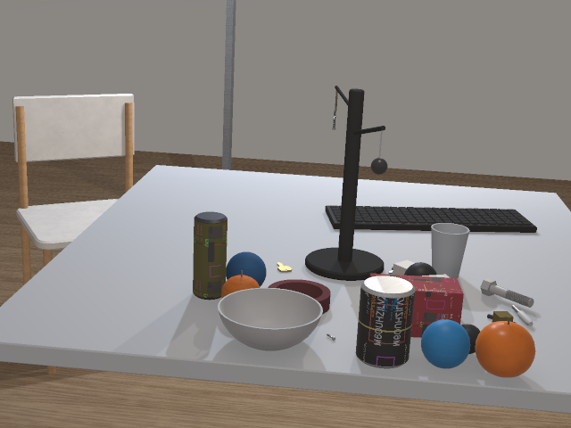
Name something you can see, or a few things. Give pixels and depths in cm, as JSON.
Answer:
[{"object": "bowl", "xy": [269, 315], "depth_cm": 126.9}, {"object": "can", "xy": [210, 254], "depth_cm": 133.2}]

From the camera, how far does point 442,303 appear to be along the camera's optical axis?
4.066 feet

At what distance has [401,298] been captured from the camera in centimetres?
112.4

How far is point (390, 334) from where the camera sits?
1136mm

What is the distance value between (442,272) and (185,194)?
0.70 meters

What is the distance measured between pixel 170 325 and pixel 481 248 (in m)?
0.70

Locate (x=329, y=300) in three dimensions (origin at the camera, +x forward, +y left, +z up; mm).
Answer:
(1341, -70, -138)

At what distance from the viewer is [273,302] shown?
50.20 inches

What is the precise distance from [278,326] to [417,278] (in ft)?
0.73

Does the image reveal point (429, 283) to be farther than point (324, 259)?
No

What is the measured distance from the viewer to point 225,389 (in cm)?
273.8

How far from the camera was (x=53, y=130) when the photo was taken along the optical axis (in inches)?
116.34

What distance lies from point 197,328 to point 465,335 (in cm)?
38.8

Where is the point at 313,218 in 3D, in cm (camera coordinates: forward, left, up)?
(182.1, -6.0, -0.9)

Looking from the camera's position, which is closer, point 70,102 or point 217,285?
point 217,285

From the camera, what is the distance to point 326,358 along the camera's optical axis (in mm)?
1175

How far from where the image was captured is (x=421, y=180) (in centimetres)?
555.1

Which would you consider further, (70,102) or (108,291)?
(70,102)
